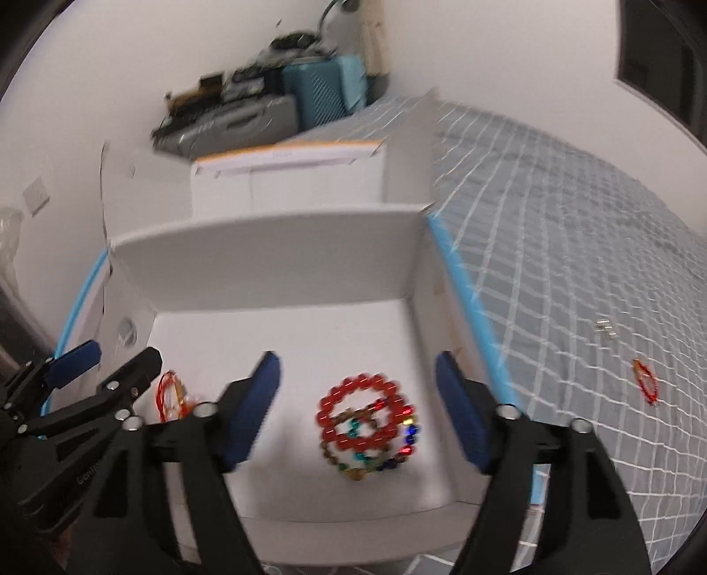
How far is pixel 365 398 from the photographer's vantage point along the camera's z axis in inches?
9.09

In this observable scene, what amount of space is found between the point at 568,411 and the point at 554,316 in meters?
0.129

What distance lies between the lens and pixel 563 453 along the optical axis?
0.173 feet

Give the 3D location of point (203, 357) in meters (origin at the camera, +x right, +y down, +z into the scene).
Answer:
(-0.170, 0.074, 0.252)

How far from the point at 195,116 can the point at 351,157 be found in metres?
0.570

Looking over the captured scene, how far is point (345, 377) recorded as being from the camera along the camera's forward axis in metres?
0.247

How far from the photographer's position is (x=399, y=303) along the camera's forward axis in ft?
0.997

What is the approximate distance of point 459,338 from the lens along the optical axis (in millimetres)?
172

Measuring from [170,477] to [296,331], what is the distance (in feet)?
0.689

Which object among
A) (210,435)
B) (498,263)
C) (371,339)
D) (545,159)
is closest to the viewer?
(210,435)

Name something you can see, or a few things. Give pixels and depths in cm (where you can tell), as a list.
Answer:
- grey checked bed cover (575, 265): 37.2 cm
- red bead bracelet (357, 415)
- box floor (309, 336): 27.5 cm
- multicoloured bead bracelet (379, 460)
- small red cord bracelet (647, 382)

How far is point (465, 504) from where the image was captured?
15.7cm

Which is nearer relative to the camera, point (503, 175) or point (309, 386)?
point (309, 386)

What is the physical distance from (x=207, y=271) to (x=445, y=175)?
0.533m

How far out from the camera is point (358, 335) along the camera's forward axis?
27.7 centimetres

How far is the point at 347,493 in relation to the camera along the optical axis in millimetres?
175

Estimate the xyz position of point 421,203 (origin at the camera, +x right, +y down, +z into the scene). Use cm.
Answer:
(5.6, -8.0, 24.3)

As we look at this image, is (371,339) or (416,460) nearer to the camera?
(416,460)
